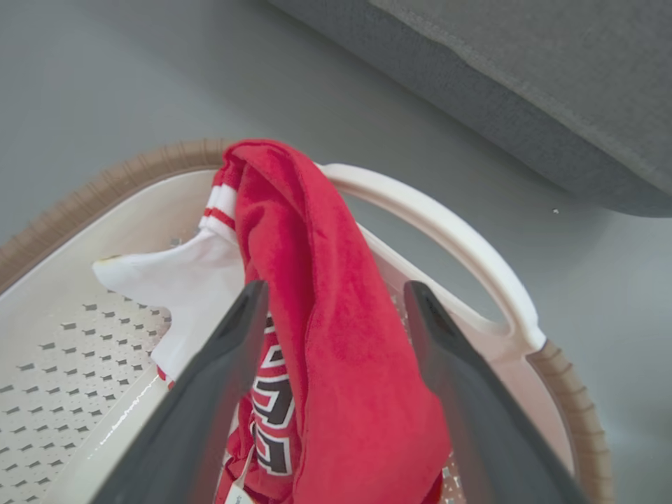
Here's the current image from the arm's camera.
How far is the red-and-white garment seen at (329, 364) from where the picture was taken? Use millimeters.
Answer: about 121 millimeters
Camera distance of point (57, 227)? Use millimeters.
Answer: about 136 millimeters
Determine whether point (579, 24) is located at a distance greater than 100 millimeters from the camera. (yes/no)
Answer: yes
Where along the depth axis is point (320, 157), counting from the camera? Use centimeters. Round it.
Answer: about 34 centimeters
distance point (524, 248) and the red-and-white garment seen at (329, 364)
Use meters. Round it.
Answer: about 0.27 meters
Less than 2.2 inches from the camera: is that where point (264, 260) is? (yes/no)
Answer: no
